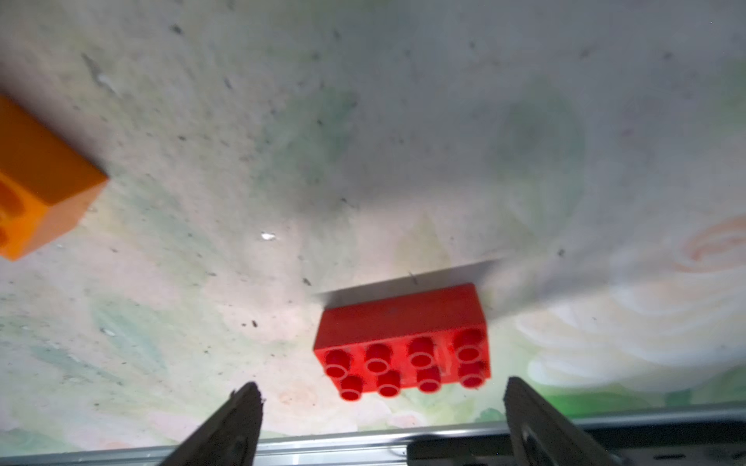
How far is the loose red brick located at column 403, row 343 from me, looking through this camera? About 94 millimeters.
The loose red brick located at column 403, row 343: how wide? Around 35 millimeters, I'd say.
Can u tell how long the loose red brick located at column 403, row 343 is It comes to about 61 millimeters.
